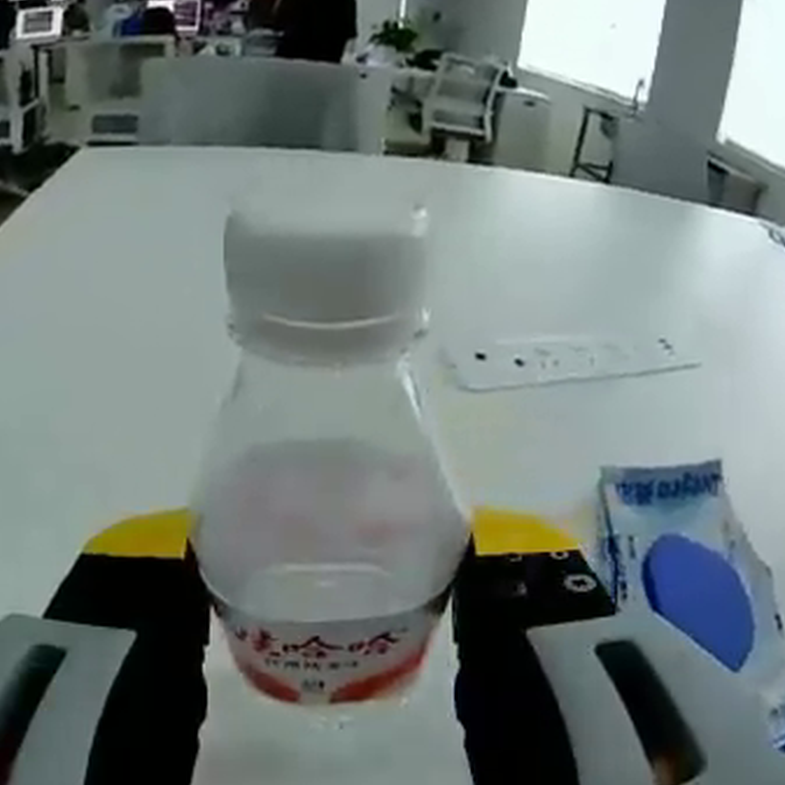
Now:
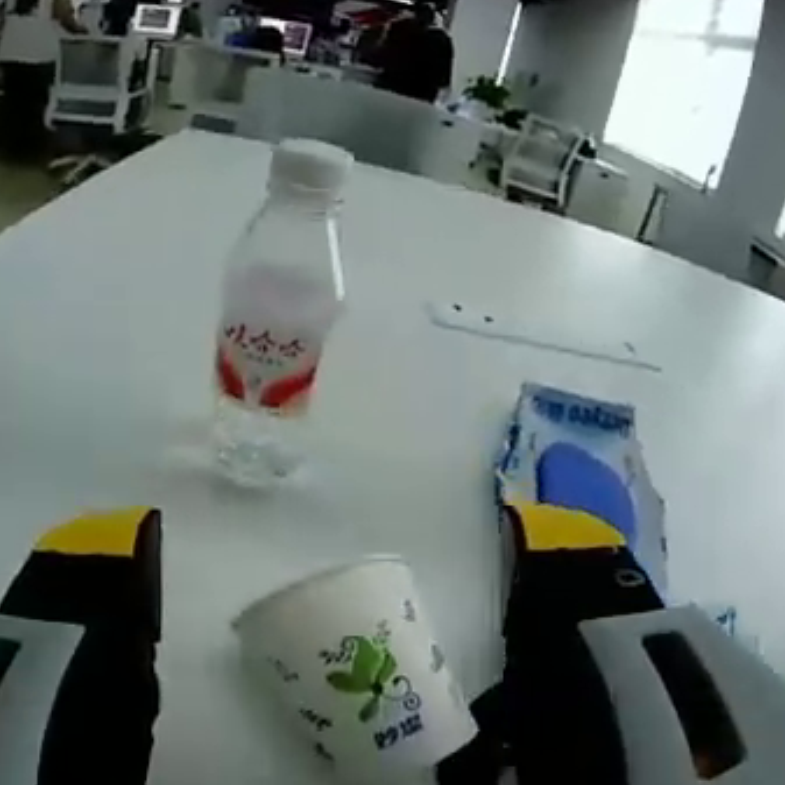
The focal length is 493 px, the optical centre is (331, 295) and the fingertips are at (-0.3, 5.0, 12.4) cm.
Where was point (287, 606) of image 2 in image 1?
out of view
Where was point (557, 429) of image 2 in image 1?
[649, 516]
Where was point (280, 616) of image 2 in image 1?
out of view
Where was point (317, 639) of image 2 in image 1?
out of view
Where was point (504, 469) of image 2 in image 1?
[616, 600]
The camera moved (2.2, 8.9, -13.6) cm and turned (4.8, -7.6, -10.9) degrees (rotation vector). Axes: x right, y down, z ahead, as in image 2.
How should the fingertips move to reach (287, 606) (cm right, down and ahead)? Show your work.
Match in image 1: out of view, so can't triangulate
Depth by eye ≈ 13.9 cm
Right of the camera ≈ -1.5 cm
Down from the camera ≈ 10.3 cm
From the fingertips = (right, down, depth) − fingertips = (-1.5, 10.3, 13.9) − (-0.3, 5.0, 12.4) = (-1.2, 5.3, 1.5) cm
Between the fingers? no
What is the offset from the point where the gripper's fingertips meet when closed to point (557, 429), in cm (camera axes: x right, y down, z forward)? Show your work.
Match in image 1: (649, 516)
Lens distortion: too large to triangulate
Depth by eye ≈ 32.6 cm
Right of the camera ≈ 16.6 cm
Down from the camera ≈ 9.9 cm
From the fingertips = (right, down, depth) − fingertips = (16.6, 9.9, 32.6) − (-0.3, 5.0, 12.4) = (16.9, 4.9, 20.2) cm
Between the fingers? no
